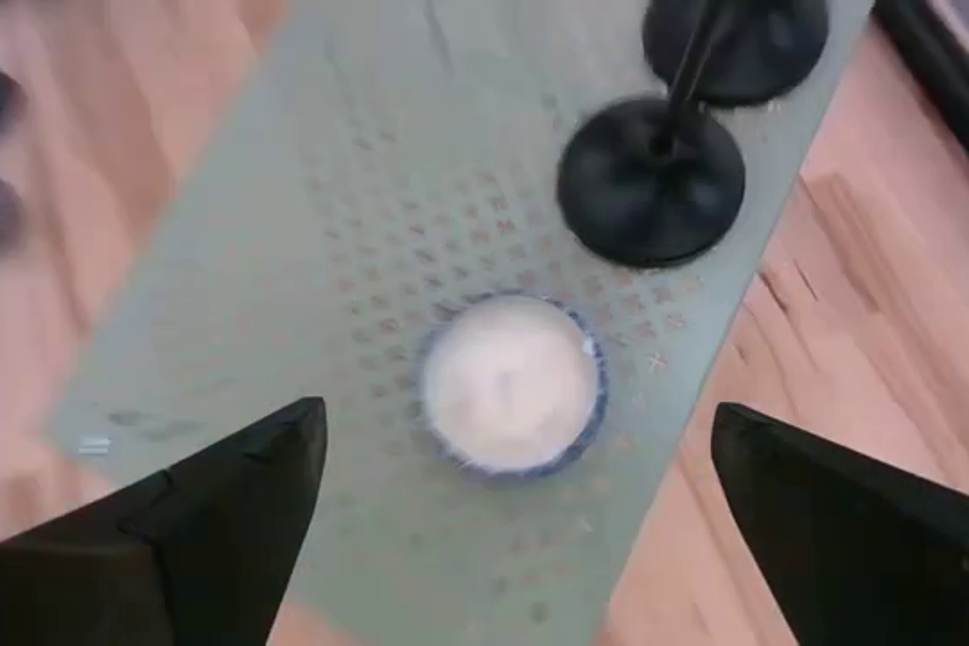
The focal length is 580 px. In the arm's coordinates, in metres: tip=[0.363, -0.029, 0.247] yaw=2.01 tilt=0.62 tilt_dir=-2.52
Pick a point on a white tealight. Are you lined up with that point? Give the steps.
White tealight: at (510, 384)
Going straight down, the gripper lands at: (532, 444)
Error right in the picture ≈ -0.006 m
Error up in the picture ≈ 0.018 m
Picture right, in the arm's axes = (cos(yaw), sin(yaw)) = (cos(2.01), sin(2.01)) = (-0.425, 0.905)
Picture up, in the arm's axes = (-sin(yaw), cos(yaw)) = (-0.905, -0.425)
Move = error right * picture right + error up * picture up = -0.006 * (-0.425, 0.905) + 0.018 * (-0.905, -0.425) = (-0.014, -0.013) m
New position = tip + move = (0.363, -0.029) + (-0.014, -0.013) = (0.349, -0.042) m
Length of the move = sqrt((-0.014)^2 + (-0.013)^2) = 0.019 m
Lined up (within 0.02 m)? 0.019 < 0.02, so yes
